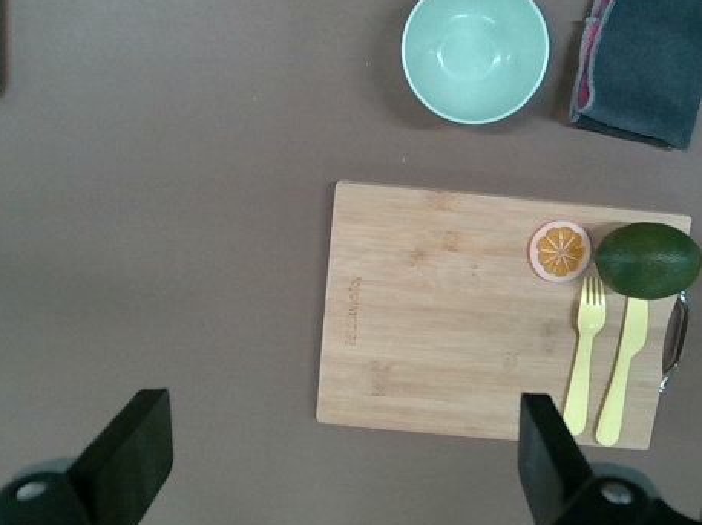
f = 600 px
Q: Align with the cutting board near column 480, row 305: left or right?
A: Right.
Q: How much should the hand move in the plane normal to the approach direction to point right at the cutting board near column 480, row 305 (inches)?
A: Right by 3.9 in, then down by 3.6 in.
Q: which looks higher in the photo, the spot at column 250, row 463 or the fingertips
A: The fingertips.
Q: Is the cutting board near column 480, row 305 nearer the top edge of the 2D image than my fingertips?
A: Yes.
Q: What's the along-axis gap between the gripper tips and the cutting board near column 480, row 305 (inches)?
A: 15.0 in.
